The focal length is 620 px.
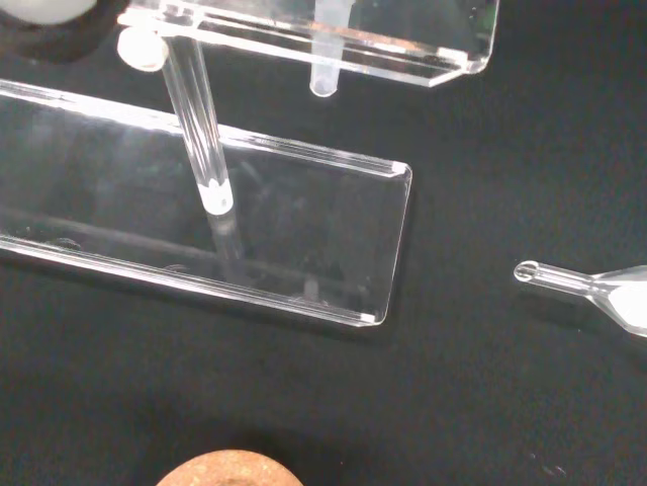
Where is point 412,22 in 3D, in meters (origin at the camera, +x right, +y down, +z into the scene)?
(0.021, -0.054, 0.153)

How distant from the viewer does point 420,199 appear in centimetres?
34.0

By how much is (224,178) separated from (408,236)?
0.336ft

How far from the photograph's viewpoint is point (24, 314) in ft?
0.996

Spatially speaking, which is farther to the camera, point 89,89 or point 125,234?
point 89,89

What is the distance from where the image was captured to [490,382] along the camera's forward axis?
30.2 centimetres

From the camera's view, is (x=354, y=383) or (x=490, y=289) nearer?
(x=354, y=383)

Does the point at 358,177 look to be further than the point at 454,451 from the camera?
Yes

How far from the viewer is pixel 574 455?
0.953 feet

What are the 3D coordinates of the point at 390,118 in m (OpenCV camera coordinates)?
(0.038, -0.073, 0.360)

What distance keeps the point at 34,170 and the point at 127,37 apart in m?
0.187

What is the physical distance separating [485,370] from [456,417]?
28mm

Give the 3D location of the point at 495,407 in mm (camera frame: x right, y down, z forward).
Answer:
(81, 78, 297)

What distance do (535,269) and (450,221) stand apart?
51mm

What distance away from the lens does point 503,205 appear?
1.119 ft

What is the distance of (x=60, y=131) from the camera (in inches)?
13.54

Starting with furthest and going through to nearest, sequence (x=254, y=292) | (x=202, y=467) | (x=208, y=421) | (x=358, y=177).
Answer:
1. (x=358, y=177)
2. (x=254, y=292)
3. (x=208, y=421)
4. (x=202, y=467)

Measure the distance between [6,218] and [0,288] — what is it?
0.038 meters

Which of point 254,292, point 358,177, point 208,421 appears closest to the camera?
point 208,421

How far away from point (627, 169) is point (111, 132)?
0.291 metres

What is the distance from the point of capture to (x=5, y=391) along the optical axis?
0.289 m

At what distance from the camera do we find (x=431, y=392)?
11.75 inches

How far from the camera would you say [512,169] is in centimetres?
35.1
